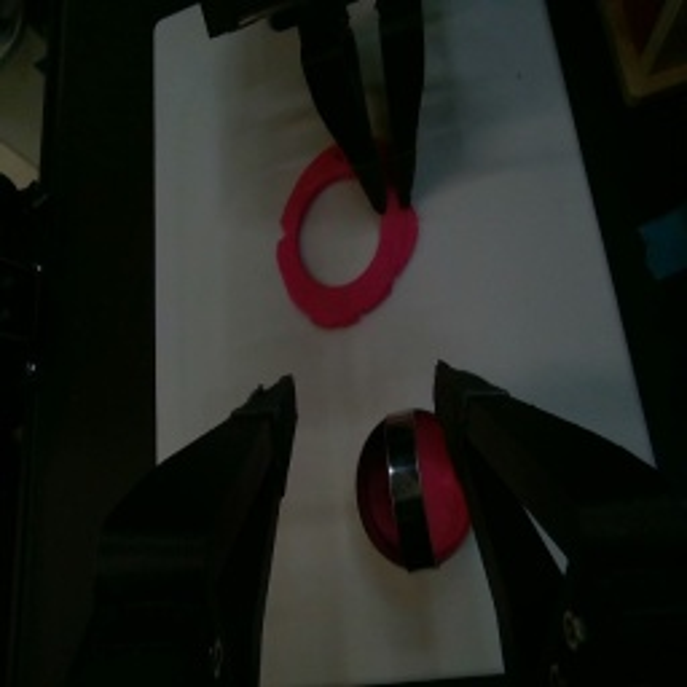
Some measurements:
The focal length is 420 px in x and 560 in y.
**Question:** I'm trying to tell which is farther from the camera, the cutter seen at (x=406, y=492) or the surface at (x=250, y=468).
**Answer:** The cutter seen at (x=406, y=492)

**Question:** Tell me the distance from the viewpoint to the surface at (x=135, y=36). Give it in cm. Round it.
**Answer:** 35 cm

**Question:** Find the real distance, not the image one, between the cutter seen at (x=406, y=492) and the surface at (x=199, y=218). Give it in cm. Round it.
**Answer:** 22 cm

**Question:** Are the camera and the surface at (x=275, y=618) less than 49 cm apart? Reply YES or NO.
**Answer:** YES

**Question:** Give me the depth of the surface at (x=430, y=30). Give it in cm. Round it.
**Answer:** 28 cm

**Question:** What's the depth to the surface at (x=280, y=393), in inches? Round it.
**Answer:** 5 in

